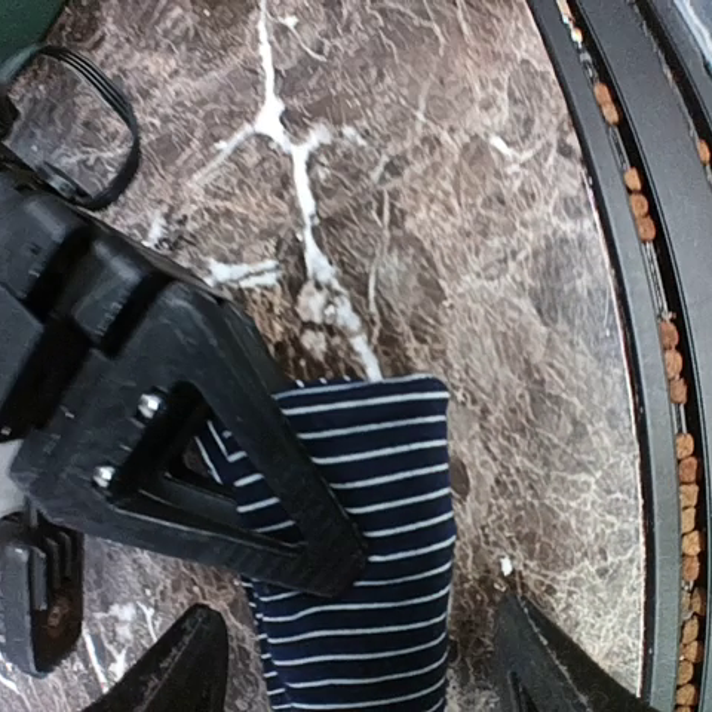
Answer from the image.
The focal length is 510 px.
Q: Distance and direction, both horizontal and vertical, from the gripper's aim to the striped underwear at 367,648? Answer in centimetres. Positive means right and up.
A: 0.2, -2.6
